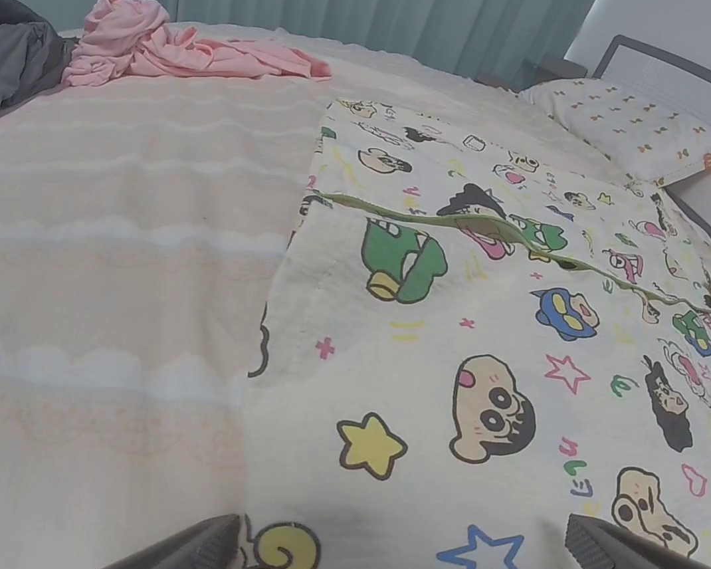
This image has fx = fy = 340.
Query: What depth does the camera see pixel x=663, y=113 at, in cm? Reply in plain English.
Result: The distance from the camera to pixel x=663, y=113 is 79.2 cm.
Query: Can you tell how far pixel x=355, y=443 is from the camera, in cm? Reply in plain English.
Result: Pixel x=355, y=443 appears at a camera distance of 9.7 cm.
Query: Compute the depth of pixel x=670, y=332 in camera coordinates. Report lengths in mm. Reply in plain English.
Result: In this image, the depth of pixel x=670, y=332 is roughly 204 mm.
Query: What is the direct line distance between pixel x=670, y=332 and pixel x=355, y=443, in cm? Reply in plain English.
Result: Straight-line distance, pixel x=670, y=332 to pixel x=355, y=443: 27.3 cm.
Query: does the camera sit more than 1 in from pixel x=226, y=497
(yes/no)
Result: yes
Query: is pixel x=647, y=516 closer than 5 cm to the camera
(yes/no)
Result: no
